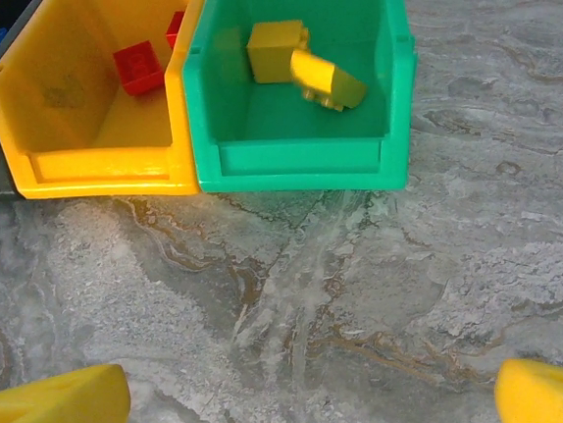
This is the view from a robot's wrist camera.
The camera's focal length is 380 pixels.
With a barrier placed midway between the red lego @ [137, 64] and the yellow lego @ [273, 41], which side of it in the image, right or left, would the arm reach to grab the yellow lego @ [273, 41]? -> Right
If the red lego @ [137, 64] were in the middle of the frame, which direction, right or left, would the camera turn to put the yellow lego @ [273, 41] there instead? -> Right
